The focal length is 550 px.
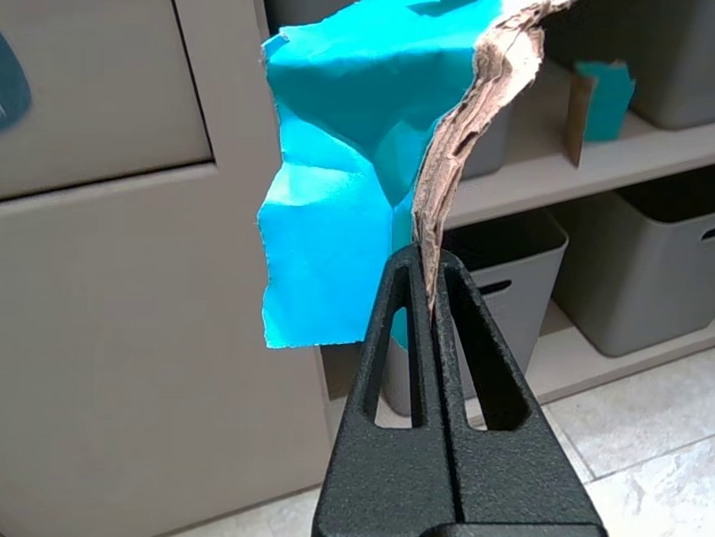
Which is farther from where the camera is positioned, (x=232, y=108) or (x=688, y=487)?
(x=688, y=487)

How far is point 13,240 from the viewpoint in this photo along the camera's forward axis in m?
0.440

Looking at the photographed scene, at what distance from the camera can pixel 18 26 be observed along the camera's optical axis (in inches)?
14.10

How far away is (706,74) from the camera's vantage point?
63.8 cm

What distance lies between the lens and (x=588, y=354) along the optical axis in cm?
93.4

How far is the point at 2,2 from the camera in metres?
0.347

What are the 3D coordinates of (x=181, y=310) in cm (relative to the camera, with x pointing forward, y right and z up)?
(53.3, -17.0, -4.1)

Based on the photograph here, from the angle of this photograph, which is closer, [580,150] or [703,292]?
[580,150]

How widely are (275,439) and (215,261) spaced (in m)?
0.313

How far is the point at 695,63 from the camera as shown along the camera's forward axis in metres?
0.628

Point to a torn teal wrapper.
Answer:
(342, 144)

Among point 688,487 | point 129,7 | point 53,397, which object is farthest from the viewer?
point 688,487

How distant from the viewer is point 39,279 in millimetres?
469

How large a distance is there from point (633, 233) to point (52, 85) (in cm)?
70.7

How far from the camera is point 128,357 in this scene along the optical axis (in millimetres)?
552

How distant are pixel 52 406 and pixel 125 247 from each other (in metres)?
0.219

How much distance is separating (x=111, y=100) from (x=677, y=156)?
630 mm

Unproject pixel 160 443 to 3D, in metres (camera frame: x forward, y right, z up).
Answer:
(0.655, -0.236, -0.209)
